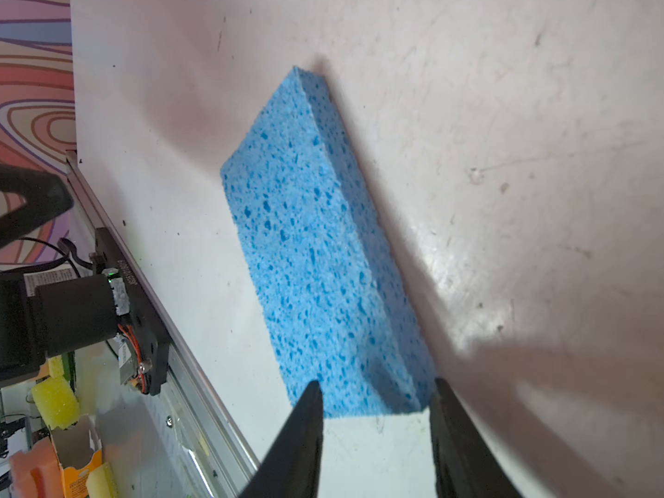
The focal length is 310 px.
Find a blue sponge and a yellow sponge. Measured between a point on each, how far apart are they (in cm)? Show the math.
Blue sponge: pixel (341, 321), depth ~ 11.2 cm
Yellow sponge: pixel (53, 396), depth ~ 58.9 cm
Gap in the image plane ~ 65.5 cm
Depth gap = 58.9 - 11.2 = 47.7 cm
Straight-line distance = sqrt(gap in the image plane**2 + depth gap**2) = sqrt(65.5**2 + 47.7**2) = 81.0 cm
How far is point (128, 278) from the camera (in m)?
0.309
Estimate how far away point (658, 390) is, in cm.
7.2
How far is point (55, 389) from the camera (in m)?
0.597
